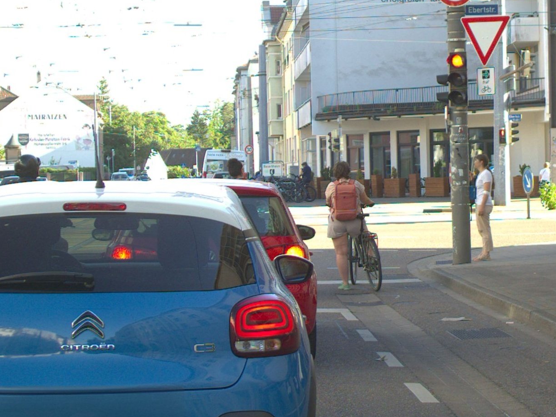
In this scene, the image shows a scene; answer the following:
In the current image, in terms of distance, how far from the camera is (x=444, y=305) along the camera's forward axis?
705 inches

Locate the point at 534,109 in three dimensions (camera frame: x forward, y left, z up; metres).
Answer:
(63.72, -10.54, 4.06)

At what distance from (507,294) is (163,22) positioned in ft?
81.9

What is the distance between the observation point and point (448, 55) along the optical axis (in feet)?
243

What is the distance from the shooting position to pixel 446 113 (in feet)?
218

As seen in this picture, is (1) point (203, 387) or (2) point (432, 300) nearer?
(1) point (203, 387)

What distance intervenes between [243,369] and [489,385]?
5905 millimetres

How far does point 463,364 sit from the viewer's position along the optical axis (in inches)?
493

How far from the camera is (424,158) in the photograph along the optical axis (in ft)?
234

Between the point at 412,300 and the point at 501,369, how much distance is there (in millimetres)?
6848

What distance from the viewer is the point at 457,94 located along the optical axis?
243 feet

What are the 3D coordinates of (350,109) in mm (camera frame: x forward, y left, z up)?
(73843, -3420, 4692)

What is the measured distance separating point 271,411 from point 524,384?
19.1 feet

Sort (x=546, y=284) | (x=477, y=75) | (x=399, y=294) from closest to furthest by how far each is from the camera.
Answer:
(x=546, y=284), (x=399, y=294), (x=477, y=75)

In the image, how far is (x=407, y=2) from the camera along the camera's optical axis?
7379cm

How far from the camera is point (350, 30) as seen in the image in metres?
73.9

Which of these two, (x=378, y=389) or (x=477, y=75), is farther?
(x=477, y=75)

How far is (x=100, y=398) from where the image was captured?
557cm

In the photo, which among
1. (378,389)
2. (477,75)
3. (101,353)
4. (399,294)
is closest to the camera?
(101,353)

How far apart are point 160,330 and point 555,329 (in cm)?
924

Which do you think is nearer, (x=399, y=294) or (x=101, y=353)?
(x=101, y=353)

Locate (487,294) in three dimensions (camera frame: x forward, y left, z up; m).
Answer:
(18.17, -2.45, -1.00)

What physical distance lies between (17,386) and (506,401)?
566cm
